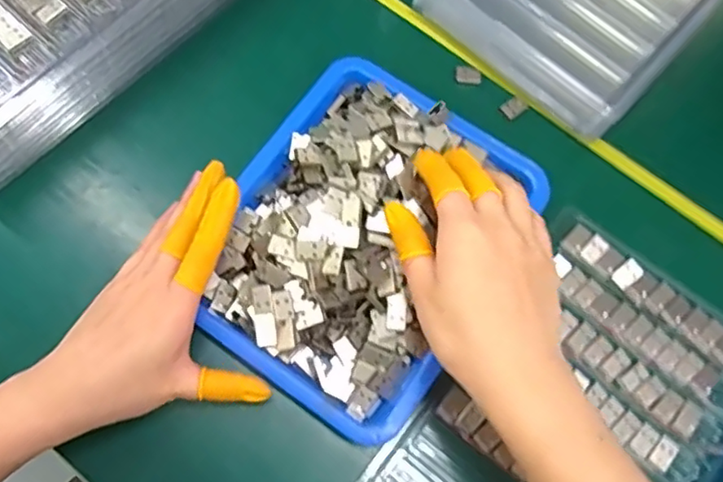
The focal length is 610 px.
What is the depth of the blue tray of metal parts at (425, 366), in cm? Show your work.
Opposite edges: (453, 113), (278, 387)
Actual size ≈ 20.9 cm
Apparent size = √((453 − 278)² + (387 − 113)²) = 325 px
Distance from the camera = focal length × actual size ÷ apparent size = 610 × 20.9 ÷ 325 = 39.2 cm
